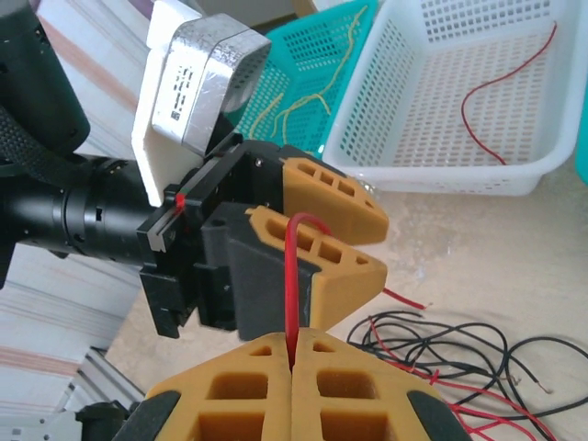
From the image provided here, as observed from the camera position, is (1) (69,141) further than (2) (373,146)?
No

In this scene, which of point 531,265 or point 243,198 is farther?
point 531,265

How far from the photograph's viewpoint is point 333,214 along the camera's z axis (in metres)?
0.192

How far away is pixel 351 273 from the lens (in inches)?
5.59

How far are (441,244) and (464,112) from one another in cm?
20.0

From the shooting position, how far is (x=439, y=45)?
1.919 feet

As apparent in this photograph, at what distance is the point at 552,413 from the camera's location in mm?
312

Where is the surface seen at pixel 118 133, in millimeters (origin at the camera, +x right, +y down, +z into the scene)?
(-354, -173, 737)

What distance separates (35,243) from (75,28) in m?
0.642

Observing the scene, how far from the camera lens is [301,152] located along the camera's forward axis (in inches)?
8.01

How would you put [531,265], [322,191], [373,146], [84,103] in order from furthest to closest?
1. [84,103]
2. [373,146]
3. [531,265]
4. [322,191]

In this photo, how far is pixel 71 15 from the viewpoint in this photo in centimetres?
65.1

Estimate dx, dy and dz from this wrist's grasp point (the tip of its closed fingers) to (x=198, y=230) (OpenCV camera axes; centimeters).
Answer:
(-4.0, -2.9, 6.1)

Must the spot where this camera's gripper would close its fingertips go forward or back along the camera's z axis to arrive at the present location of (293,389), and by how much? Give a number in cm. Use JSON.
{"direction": "back", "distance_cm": 2.9}

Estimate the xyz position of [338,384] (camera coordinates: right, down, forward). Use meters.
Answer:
(0.009, 0.034, 0.073)

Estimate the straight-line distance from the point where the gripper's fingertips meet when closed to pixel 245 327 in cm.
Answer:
7.1

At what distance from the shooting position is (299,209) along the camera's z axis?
0.197 m

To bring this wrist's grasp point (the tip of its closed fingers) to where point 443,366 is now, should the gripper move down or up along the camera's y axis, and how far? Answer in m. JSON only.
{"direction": "down", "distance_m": 0.121}

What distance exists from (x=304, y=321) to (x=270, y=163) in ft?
0.270

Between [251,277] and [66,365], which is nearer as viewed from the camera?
[251,277]

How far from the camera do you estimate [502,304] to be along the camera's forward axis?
374mm

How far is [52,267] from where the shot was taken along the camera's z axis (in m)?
0.674

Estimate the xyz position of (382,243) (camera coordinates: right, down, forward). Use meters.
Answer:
(0.121, 0.034, 0.483)

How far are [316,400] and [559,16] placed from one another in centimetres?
62.1

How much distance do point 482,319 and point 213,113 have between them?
0.365 metres

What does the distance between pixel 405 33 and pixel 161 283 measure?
58.7cm

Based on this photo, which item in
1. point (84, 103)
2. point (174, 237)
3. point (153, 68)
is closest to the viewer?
point (153, 68)
